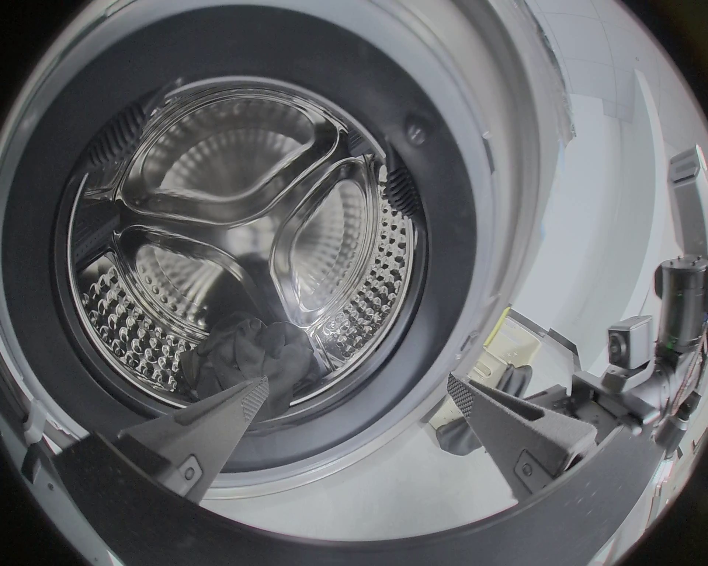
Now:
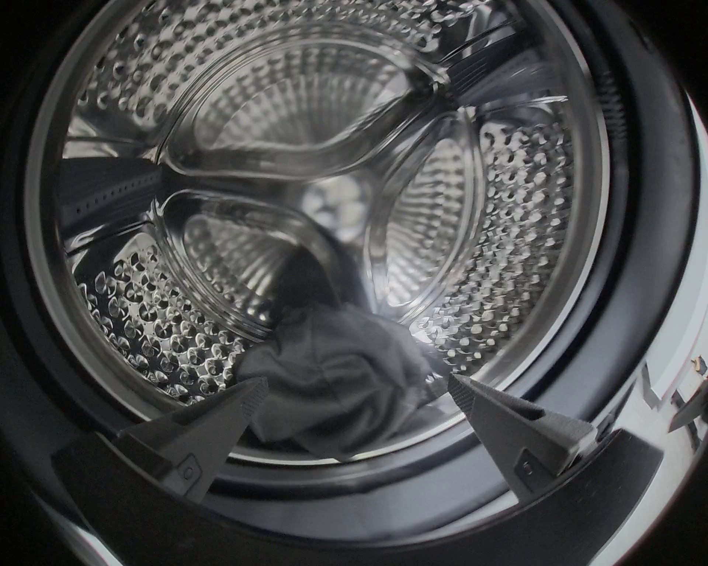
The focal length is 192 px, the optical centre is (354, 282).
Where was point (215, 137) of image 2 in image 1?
[159, 184]
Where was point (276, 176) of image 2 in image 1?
[204, 221]
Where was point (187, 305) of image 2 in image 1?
[141, 315]
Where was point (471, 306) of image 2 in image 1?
[363, 311]
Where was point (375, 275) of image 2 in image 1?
[285, 290]
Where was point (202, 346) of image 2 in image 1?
[155, 347]
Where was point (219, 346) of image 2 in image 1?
[167, 347]
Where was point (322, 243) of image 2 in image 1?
[239, 269]
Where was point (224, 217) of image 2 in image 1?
[166, 247]
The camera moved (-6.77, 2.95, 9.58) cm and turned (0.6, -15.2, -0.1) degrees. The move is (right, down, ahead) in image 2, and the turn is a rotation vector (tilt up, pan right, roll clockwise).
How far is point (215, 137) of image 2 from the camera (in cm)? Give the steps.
Match in image 1: (159, 184)
Lens distortion: too large to triangulate
Depth ≈ 17.3 cm
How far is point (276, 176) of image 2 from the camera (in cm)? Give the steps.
Match in image 1: (204, 221)
Lens distortion: too large to triangulate
Depth ≈ 20.1 cm
